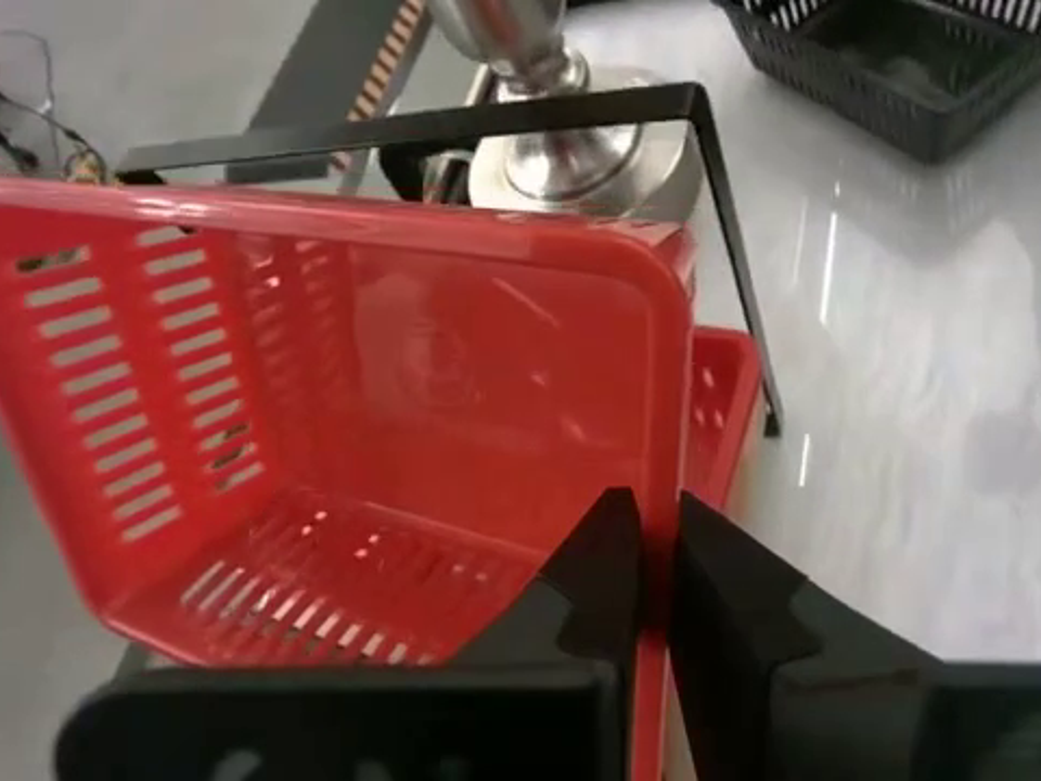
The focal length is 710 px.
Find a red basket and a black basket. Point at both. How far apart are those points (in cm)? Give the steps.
Red basket: pixel (330, 391), depth ~ 18.4 cm
Black basket: pixel (918, 66), depth ~ 36.5 cm
Difference in the image plane ~ 29.6 cm
Depth difference = 36.5 - 18.4 = 18.1 cm
Total distance = sqrt(difference in the image plane**2 + depth difference**2) = sqrt(29.6**2 + 18.1**2) = 34.7 cm
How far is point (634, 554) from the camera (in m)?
0.082
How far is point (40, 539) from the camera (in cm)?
161.2
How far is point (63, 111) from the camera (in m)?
2.607
